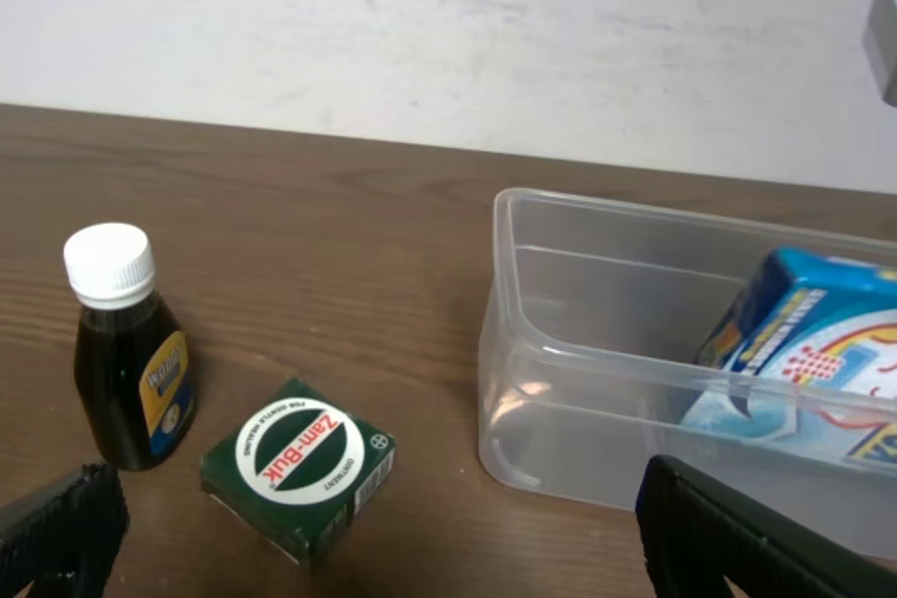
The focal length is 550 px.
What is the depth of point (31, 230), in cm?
40.0
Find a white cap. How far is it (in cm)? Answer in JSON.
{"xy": [108, 251], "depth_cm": 20.1}
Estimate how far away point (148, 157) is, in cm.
51.3
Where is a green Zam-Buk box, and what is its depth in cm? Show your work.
Pixel: (294, 471)
Edges: (251, 524), (339, 410)
Size in the image = sqrt((339 - 251)^2 + (524 - 410)^2) = 144 px
Physical size ≈ 6.3 cm
Distance = focal length * physical size / size in the image = 550 * 6.3 / 144 = 24.1 cm
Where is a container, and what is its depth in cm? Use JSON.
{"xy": [624, 276], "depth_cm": 30.8}
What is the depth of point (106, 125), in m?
0.561
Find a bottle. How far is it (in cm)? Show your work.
Pixel: (131, 355)
Edges: (74, 354), (183, 336)
Size in the image = sqrt((183 - 74)^2 + (354 - 336)^2) = 110 px
Physical size ≈ 4.4 cm
Distance = focal length * physical size / size in the image = 550 * 4.4 / 110 = 22.0 cm
